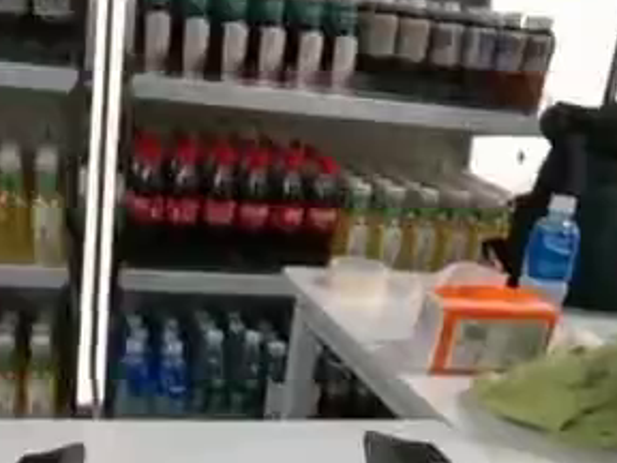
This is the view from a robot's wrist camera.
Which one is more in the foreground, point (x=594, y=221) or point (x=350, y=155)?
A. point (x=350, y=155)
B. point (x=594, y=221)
B.
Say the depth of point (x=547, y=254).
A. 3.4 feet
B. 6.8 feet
A.
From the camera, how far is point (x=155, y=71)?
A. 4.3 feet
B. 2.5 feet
A.
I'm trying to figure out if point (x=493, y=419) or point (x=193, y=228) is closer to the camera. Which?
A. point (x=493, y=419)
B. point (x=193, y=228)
A.
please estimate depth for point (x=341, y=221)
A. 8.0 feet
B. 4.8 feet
B.
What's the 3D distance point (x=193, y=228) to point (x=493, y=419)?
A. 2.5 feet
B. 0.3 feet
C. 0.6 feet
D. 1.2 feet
A.
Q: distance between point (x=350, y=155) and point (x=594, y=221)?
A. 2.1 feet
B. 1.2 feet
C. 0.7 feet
A.
